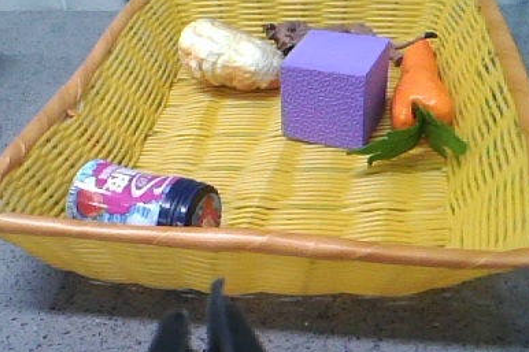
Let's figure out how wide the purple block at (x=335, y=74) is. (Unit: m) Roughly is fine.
Close to 0.07 m.
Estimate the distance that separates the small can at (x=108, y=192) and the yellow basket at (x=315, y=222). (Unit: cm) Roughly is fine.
About 13 cm apart.
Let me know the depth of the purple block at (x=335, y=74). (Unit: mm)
Depth: 444 mm.
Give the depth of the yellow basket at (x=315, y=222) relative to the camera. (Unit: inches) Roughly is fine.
I'd estimate 16 in.
